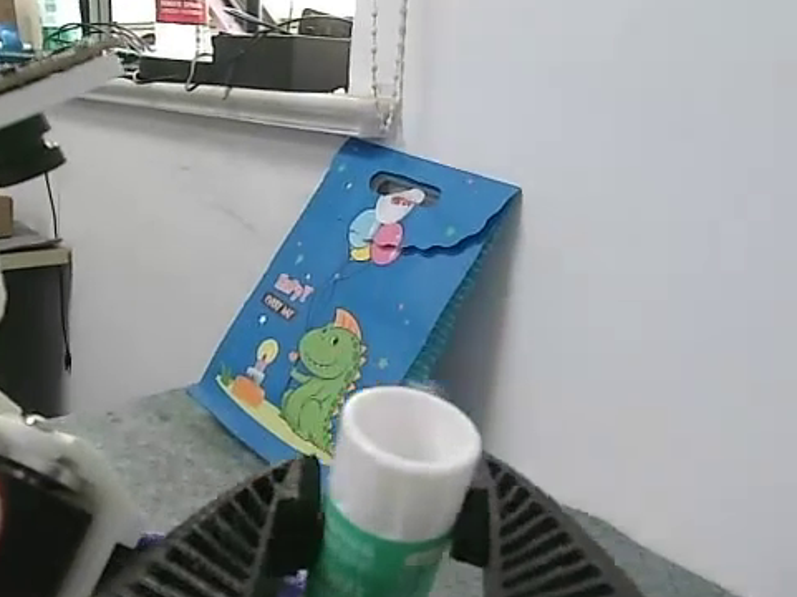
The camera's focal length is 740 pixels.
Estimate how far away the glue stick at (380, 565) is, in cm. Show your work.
Actual size ~ 1.8 cm
Opposite edges: (322, 547), (434, 583)
Size in the image = sqrt((434 - 322)**2 + (583 - 547)**2) = 118 px
Distance = focal length * actual size / size in the image = 740 * 1.8 / 118 = 11.3 cm
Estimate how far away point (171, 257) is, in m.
0.908
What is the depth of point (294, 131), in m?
0.702
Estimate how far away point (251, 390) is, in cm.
59.4
